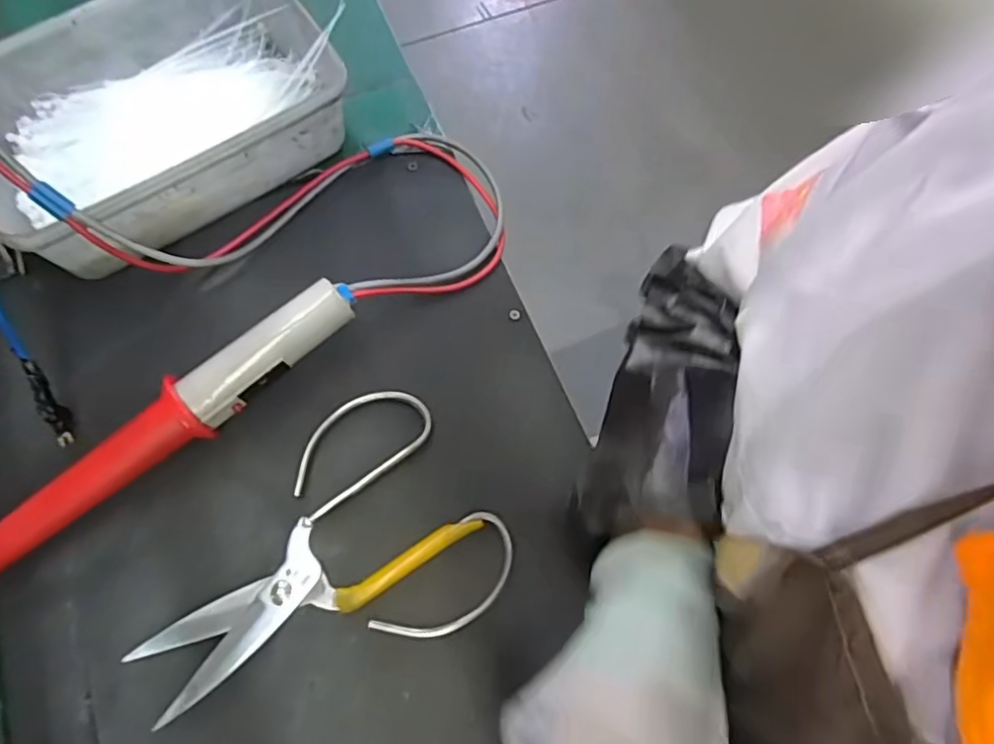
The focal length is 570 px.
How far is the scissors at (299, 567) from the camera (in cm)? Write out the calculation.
Edge pixels: (156, 731), (489, 513)
True size across the view ≈ 21.9 cm
Size in pixels = √((489 − 156)² + (731 − 513)²) = 398 px
Depth = focal length × true size ÷ size in pixels = 570 × 21.9 ÷ 398 = 31.4 cm
